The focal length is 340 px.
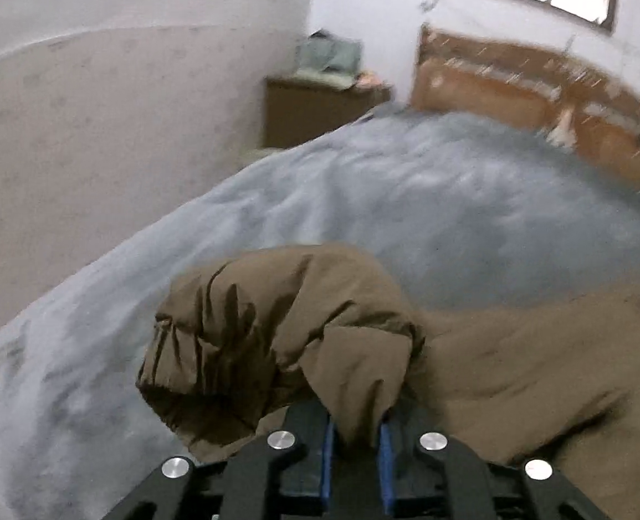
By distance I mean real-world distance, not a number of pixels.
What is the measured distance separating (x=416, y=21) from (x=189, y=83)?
133.2 centimetres

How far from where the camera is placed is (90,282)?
1.072 feet

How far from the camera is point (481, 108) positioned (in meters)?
1.533

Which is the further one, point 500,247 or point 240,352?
point 500,247

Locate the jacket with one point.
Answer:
(606, 398)

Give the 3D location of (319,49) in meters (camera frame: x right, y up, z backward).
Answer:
(-0.037, 1.302, -1.796)

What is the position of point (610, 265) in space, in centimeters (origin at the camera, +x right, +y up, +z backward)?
(62.6, 0.6, -53.3)

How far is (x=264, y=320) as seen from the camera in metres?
0.113

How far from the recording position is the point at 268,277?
11.8cm

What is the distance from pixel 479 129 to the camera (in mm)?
1279

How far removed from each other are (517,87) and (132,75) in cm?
185.4

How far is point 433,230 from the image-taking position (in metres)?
0.506

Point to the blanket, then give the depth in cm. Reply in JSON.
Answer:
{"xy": [80, 382], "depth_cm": 22.2}

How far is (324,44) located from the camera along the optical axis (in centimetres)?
178.1

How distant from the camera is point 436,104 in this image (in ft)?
5.352

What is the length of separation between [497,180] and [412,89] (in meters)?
1.150

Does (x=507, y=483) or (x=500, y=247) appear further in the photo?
(x=500, y=247)

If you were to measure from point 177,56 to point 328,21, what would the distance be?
1128 mm

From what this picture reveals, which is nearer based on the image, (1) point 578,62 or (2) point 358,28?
(1) point 578,62

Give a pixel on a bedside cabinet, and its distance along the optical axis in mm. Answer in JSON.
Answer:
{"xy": [318, 105], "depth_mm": 1654}
